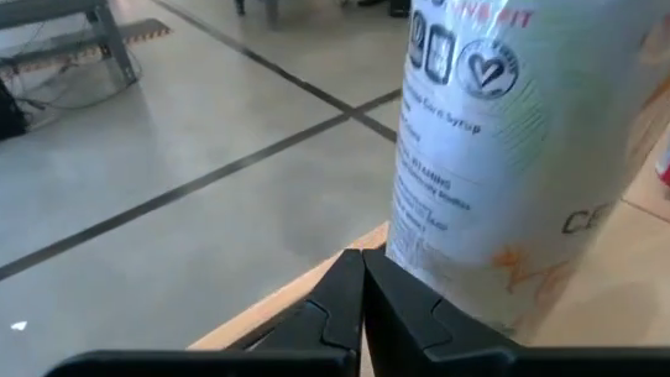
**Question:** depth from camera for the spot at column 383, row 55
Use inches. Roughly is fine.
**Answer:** 109 inches

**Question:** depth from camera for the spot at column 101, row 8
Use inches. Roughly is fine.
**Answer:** 95 inches

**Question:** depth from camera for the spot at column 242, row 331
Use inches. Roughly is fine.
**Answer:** 9 inches

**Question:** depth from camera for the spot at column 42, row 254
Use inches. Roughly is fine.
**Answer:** 58 inches

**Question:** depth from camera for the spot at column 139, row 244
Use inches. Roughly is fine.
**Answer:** 58 inches

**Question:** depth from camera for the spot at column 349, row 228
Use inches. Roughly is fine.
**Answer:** 59 inches

